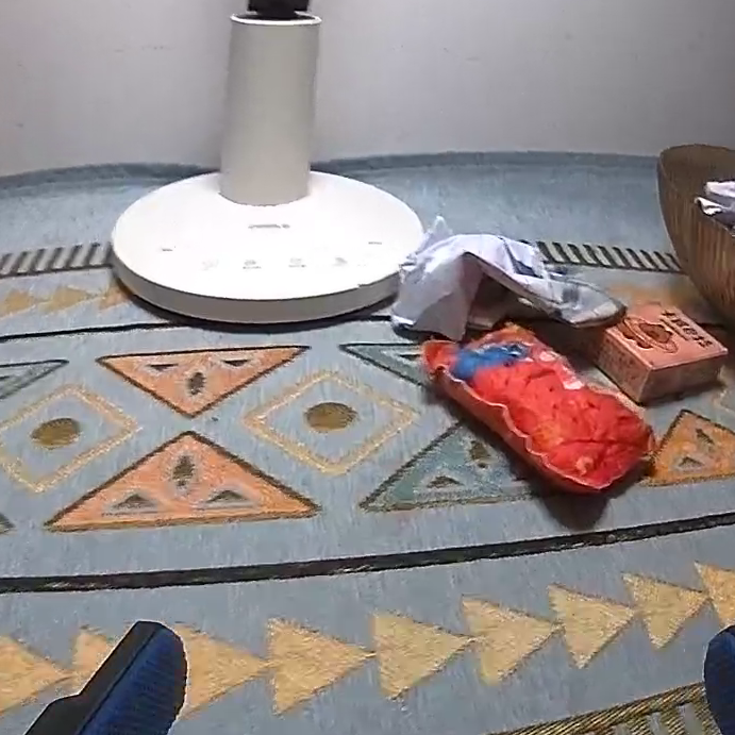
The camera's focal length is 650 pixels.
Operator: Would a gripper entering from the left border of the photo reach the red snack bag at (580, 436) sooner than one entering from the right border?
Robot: no
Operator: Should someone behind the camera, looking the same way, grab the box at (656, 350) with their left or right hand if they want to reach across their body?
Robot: left
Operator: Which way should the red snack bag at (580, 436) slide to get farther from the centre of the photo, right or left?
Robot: right
